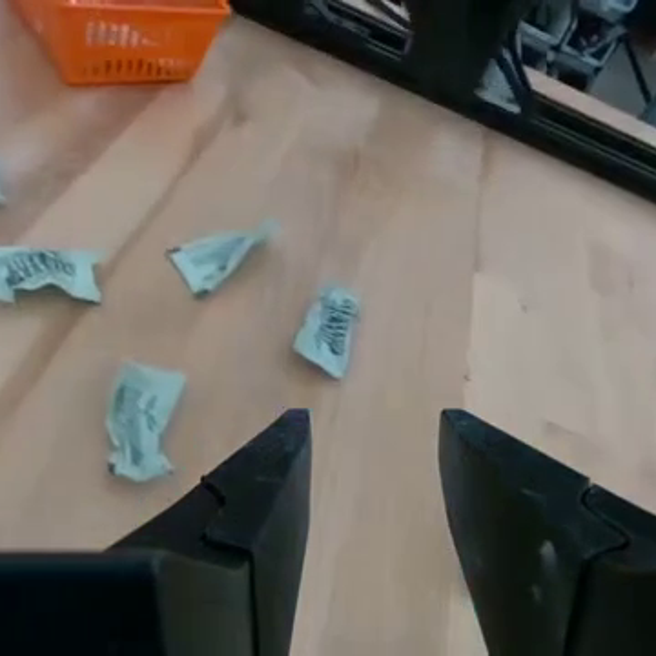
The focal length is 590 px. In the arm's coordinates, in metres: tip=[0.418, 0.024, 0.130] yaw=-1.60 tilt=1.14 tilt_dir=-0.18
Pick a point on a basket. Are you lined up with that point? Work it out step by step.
Basket: at (113, 39)
Spot straight below the gripper: (229, 640)
Error right in the image: about -0.114 m
Error up in the image: about 0.309 m
Image right, in the arm's axes = (cos(yaw), sin(yaw)) = (cos(-1.60), sin(-1.60)) = (-0.029, -1.000)
Image up, in the arm's axes = (-sin(yaw), cos(yaw)) = (1.000, -0.029)
Move = error right * image right + error up * image up = -0.114 * (-0.029, -1.000) + 0.309 * (1.000, -0.029) = (0.312, 0.105) m
New position = tip + move = (0.418, 0.024) + (0.312, 0.105) = (0.730, 0.129) m
Length of the move = sqrt(0.312^2 + 0.105^2) = 0.329 m
Lined up (within 0.02 m)? 0.329 >= 0.02, so no
